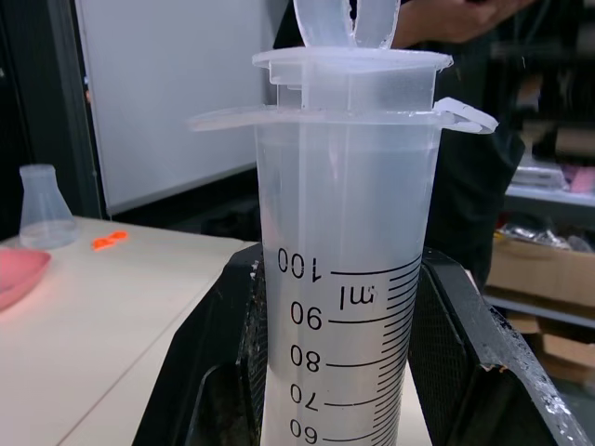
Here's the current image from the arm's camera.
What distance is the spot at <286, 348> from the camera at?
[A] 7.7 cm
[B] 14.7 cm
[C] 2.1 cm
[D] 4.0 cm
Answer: A
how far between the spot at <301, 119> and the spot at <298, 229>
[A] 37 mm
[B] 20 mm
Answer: B
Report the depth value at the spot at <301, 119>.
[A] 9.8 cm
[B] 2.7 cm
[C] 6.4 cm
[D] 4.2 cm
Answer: C
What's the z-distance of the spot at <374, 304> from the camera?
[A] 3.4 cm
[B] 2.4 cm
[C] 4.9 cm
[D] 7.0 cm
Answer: D
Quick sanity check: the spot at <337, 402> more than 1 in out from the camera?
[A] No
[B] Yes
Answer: B
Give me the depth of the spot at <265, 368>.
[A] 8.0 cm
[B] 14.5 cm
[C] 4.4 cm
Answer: A
